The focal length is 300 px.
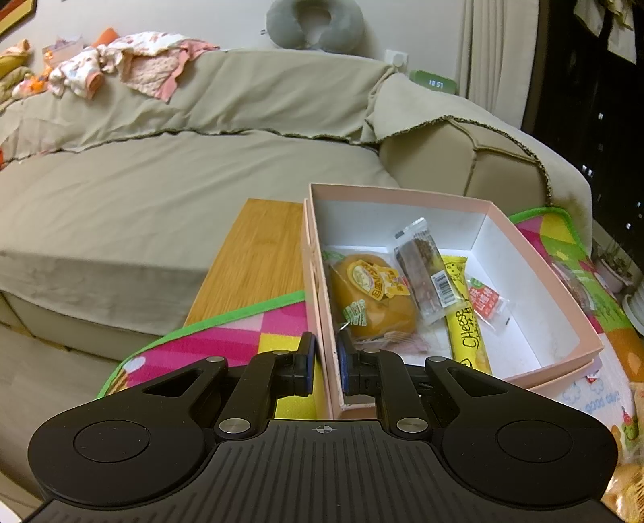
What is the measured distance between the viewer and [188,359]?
0.589 feet

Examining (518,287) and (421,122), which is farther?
(421,122)

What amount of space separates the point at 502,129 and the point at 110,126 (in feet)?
3.670

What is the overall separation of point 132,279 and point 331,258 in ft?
1.139

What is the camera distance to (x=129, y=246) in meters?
0.409

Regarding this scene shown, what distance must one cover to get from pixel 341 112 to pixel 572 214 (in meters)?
0.685

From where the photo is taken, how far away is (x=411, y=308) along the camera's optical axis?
0.200m

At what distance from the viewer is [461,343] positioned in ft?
0.644

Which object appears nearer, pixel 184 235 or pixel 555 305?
pixel 555 305

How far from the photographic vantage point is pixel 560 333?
0.173 meters

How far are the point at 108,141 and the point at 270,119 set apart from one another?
23.06 inches

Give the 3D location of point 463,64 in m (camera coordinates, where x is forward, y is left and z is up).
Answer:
(0.714, -0.441, 0.636)

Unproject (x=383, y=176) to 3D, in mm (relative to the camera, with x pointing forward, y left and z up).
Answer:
(663, -140, 205)

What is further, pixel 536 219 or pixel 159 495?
pixel 536 219

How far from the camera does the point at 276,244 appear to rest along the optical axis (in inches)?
11.97

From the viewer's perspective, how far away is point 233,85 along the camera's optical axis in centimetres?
75.8

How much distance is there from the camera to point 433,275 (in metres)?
0.232

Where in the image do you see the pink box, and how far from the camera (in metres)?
(539,262), 0.207 metres
